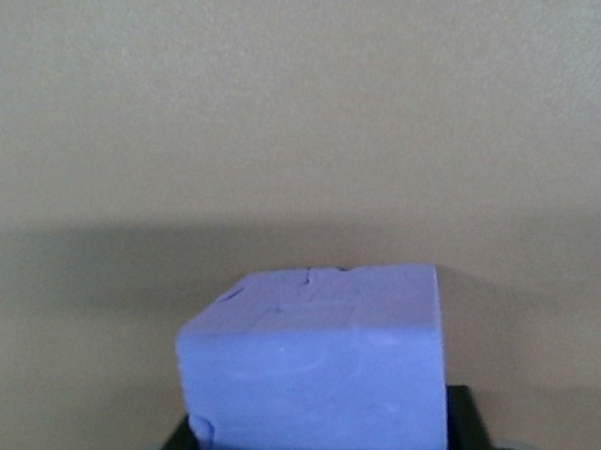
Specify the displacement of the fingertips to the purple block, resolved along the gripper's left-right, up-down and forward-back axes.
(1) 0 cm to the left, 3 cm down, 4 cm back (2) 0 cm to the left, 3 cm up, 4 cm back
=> 2
